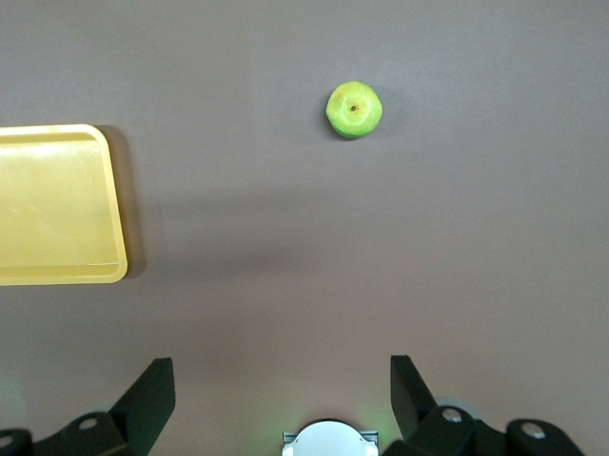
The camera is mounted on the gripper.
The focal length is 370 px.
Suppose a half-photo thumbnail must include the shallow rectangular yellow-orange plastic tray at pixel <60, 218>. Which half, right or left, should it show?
Left
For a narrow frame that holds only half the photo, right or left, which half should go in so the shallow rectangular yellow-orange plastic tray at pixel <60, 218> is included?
Left
